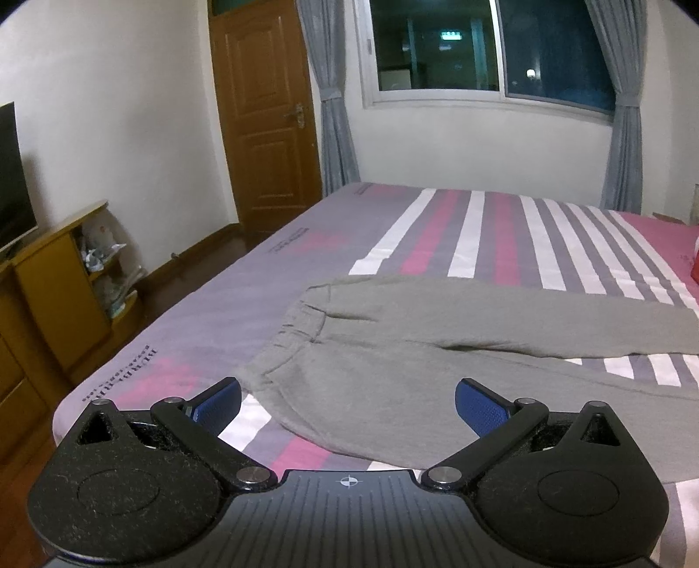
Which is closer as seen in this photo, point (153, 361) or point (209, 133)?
point (153, 361)

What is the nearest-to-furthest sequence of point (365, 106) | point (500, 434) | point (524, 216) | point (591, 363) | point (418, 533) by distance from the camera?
point (418, 533), point (500, 434), point (591, 363), point (524, 216), point (365, 106)

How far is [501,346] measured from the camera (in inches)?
16.45

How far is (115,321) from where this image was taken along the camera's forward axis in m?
1.37

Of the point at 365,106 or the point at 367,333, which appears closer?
the point at 367,333

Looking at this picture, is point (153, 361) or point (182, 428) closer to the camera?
point (182, 428)

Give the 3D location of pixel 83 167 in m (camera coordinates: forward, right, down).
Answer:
(1.361, -1.601, -0.825)

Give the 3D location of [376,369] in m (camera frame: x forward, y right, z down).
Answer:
(0.418, 0.035, 0.084)

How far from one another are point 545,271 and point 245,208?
2546 millimetres

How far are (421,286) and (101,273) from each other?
1648 mm

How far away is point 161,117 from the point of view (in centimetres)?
181.6

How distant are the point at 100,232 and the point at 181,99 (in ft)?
4.11

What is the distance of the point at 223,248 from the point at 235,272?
2006mm

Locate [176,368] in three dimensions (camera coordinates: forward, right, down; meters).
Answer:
(0.416, -0.246, 0.092)

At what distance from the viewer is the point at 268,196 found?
2500 mm

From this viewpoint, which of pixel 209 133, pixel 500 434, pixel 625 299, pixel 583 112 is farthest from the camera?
pixel 209 133

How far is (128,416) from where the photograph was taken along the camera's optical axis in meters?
0.08

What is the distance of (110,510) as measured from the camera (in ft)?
0.13

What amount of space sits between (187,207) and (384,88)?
170.4 cm

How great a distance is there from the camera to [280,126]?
212.1 centimetres

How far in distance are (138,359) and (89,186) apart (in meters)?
1.80

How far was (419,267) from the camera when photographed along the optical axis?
0.66 m

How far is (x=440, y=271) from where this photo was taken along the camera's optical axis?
2.094ft
